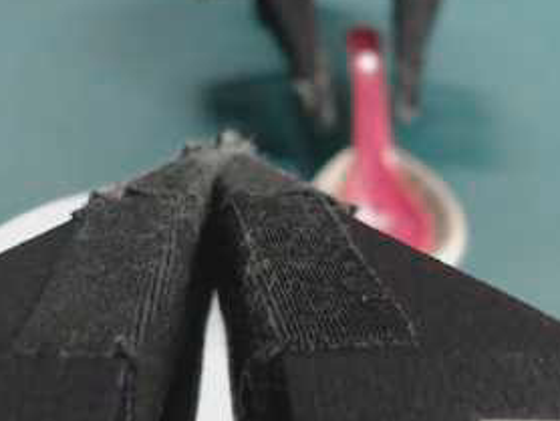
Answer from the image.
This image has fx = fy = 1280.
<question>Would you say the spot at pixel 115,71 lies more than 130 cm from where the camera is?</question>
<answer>No.</answer>
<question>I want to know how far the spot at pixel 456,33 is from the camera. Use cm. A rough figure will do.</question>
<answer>The depth is 65 cm.</answer>
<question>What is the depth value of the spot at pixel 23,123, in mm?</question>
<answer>Its depth is about 574 mm.</answer>
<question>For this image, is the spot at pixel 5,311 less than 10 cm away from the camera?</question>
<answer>Yes.</answer>
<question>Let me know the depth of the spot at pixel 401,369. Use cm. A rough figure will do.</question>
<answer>Maybe 7 cm.</answer>
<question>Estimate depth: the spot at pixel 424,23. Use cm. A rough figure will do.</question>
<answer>Maybe 53 cm.</answer>
